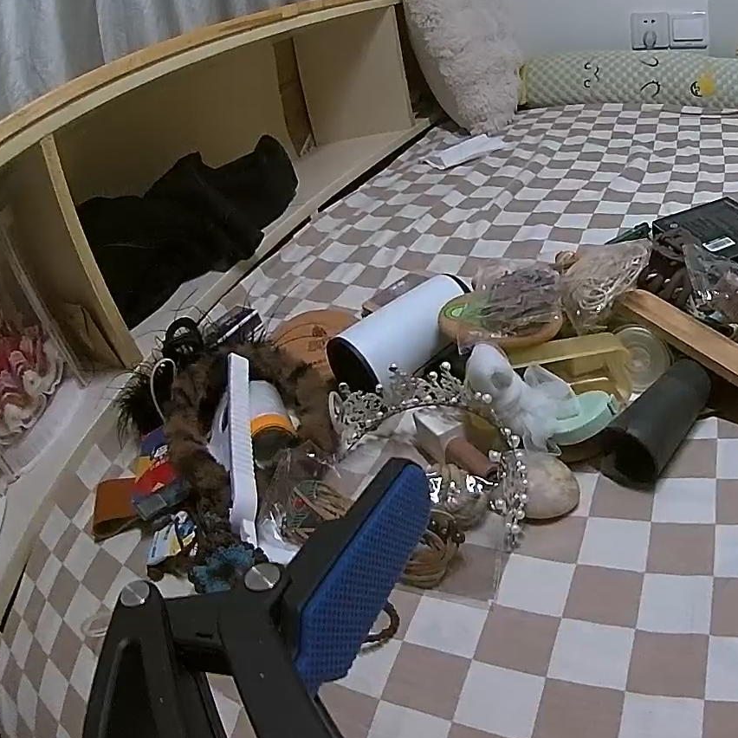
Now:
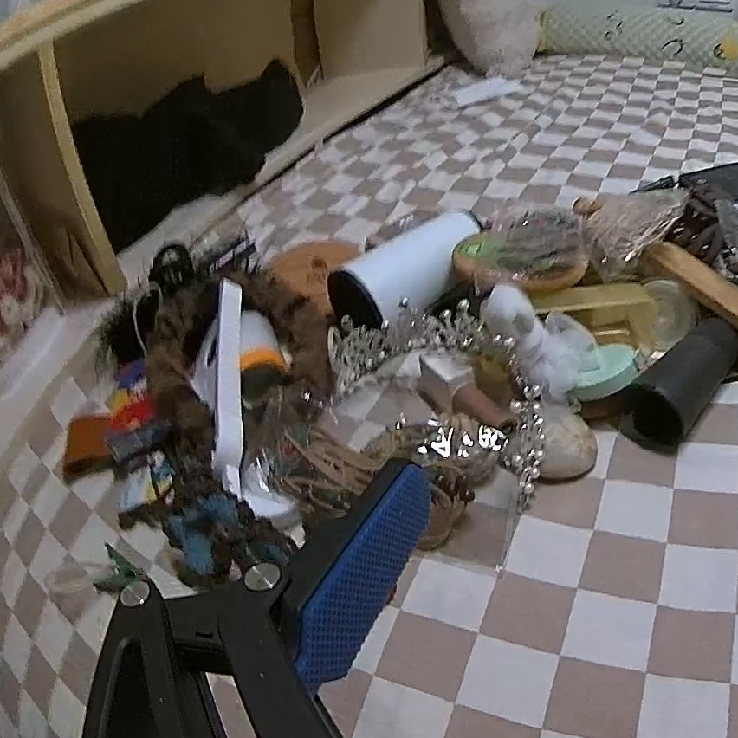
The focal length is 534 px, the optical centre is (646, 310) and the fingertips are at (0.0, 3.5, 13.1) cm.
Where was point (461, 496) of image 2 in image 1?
[453, 539]
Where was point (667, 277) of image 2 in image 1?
[639, 323]
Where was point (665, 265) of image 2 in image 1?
[637, 312]
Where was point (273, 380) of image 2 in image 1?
[281, 442]
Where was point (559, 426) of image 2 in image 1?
[541, 471]
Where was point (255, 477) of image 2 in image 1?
[270, 529]
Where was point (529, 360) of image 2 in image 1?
[510, 412]
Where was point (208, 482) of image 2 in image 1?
[227, 534]
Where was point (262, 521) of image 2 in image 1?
[276, 567]
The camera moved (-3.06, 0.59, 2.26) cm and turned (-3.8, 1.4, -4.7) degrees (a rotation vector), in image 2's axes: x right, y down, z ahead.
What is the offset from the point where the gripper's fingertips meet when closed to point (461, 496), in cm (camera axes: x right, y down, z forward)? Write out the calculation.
Match in image 1: (453, 539)
Lens distortion: too large to triangulate
Depth by eye ≈ 24.6 cm
Right of the camera ≈ -9.4 cm
Down from the camera ≈ 9.4 cm
Offset = (right, down, depth) - fingertips = (-9.4, 9.4, 24.6) - (0.0, 3.5, 13.1) = (-9.4, 5.9, 11.5) cm
Between the fingers? no
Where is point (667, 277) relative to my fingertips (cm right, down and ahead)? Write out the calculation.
Match in image 1: (639, 323)
Lens distortion: small
With the camera's turn undone = (639, 323) rotated by (3.8, -1.4, 4.7) degrees = (626, 286)
Shift in x = 626 - 667 = -41 px
Pixels from centre = 626 - 646 = -20 px
Depth = (focal length * move right - pixels from centre * move ahead) / shift = (534 * (-3.06) - (-20) * 2.26) / (-41) = (-1634.04 - (-45.2)) / (-41) = -1588.84 / (-41) = 38.8 cm
Right of the camera = (x - centre x) * depth / focal length = (667 - 646) * 38.8 / 534 = 1.5 cm
Down from the camera = (y - centre y) * depth / focal length = (277 - 310) * 38.8 / 534 = -2.4 cm
Offset = (right, down, depth) - fingertips = (1.5, -2.4, 38.8) - (0.0, 3.5, 13.1) = (1.5, -5.9, 25.7) cm
Between the fingers? no
